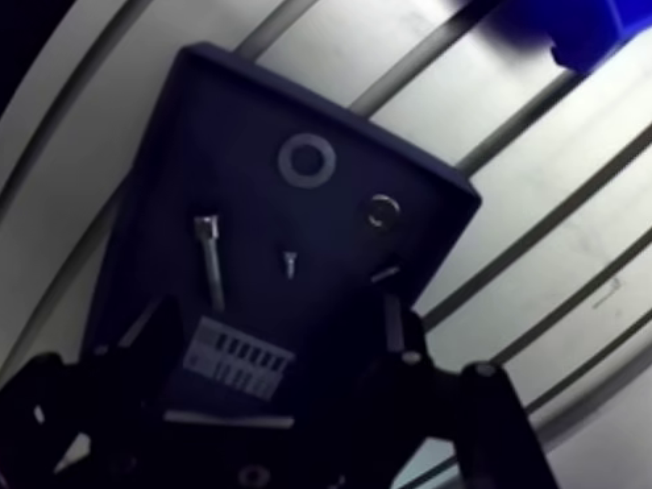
Is the surface at (x=548, y=85) nearer the camera than the surface at (x=472, y=351), or is it the reverse?
The surface at (x=548, y=85)
Kindly provide the distance between the surface at (x=418, y=25) and the surface at (x=472, y=351). Measure in cm.
About 16.6 centimeters
Please tell me the depth of the surface at (x=430, y=136) as seen from the camera. Measure in cm.
About 20.6 centimeters
